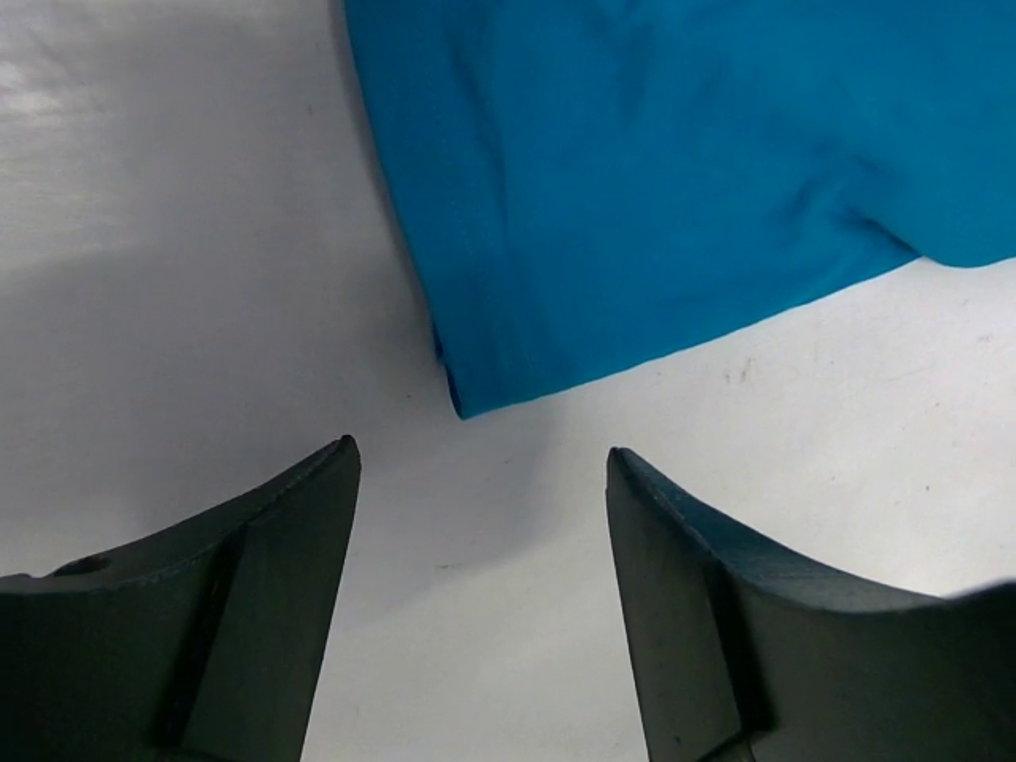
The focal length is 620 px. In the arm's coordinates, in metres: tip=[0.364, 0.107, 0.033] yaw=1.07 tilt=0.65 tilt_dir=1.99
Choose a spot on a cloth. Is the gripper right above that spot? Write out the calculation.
Cloth: at (626, 178)
Where the gripper would land: (449, 421)
Offset right in the image ≈ 0.051 m
Offset up in the image ≈ 0.062 m
Image right, in the arm's axes = (cos(yaw), sin(yaw)) = (cos(1.07), sin(1.07)) = (0.480, 0.877)
Image up, in the arm's axes = (-sin(yaw), cos(yaw)) = (-0.877, 0.480)
Move = offset right × image right + offset up × image up = 0.051 × (0.480, 0.877) + 0.062 × (-0.877, 0.480) = (-0.030, 0.074) m
Target = tip + move = (0.364, 0.107) + (-0.030, 0.074) = (0.334, 0.181) m
Length of the move = √((-0.030)² + 0.074²) = 0.080 m
Lined up (within 0.02 m)? 0.080 ≥ 0.02, so no
